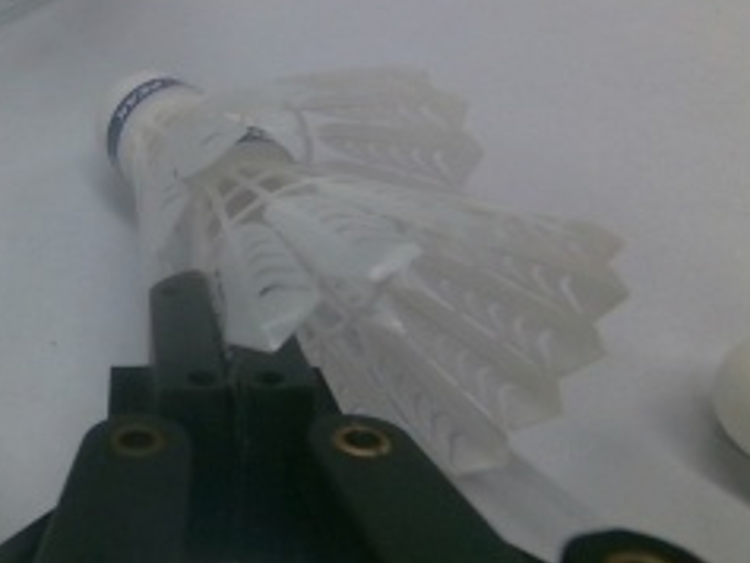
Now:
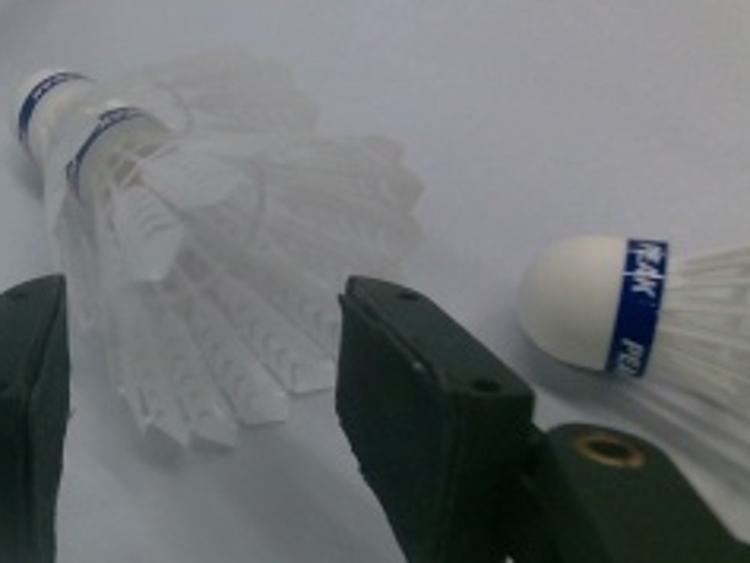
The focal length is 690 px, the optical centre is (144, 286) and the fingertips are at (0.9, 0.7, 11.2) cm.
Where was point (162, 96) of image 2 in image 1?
[287, 119]
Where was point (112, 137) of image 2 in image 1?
[228, 160]
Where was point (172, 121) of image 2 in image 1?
[295, 151]
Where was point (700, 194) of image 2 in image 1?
out of view
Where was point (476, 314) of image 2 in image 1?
[643, 397]
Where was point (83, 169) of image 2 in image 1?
[186, 192]
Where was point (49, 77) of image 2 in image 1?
[149, 81]
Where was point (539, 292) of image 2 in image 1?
out of view
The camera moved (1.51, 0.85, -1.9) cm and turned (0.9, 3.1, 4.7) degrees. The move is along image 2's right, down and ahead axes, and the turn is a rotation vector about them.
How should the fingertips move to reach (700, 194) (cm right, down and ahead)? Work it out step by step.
Match in image 1: out of view, so can't triangulate
Depth ≈ 16.0 cm
Right of the camera = (x - centre x) × depth / focal length = (700 - 144) × 16.0 / 690 = 12.9 cm
Down from the camera = (y - centre y) × depth / focal length = (194 - 286) × 16.0 / 690 = -2.1 cm
Offset = (right, down, depth) - fingertips = (12.9, -2.1, 16.0) - (0.9, 0.7, 11.2) = (12.0, -2.8, 4.8) cm
Would closing now pinch that exact spot? no
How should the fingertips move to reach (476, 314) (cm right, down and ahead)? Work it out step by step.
Match in image 1: (643, 397)
Lens distortion: small
Without the rotation = (643, 397) rotated by (-0.9, -3.1, -4.7) degrees = (597, 365)
Disparity in x = 597 - 476 = 121 px
Pixels from centre = 597 - 144 = 453 px
Depth = (focal length × move right - pixels from centre × move ahead) / disparity = (690 × 1.51 - 453 × (-1.9)) / 121 = (1041.9 - (-860.7)) / 121 = 1902.6 / 121 = 15.7 cm
Right of the camera = (x - centre x) × depth / focal length = (476 - 144) × 15.7 / 690 = 7.6 cm
Down from the camera = (y - centre y) × depth / focal length = (314 - 286) × 15.7 / 690 = 0.6 cm
Offset = (right, down, depth) - fingertips = (7.6, 0.6, 15.7) - (0.9, 0.7, 11.2) = (6.7, -0.1, 4.5) cm
Would closing now pinch that exact spot? no
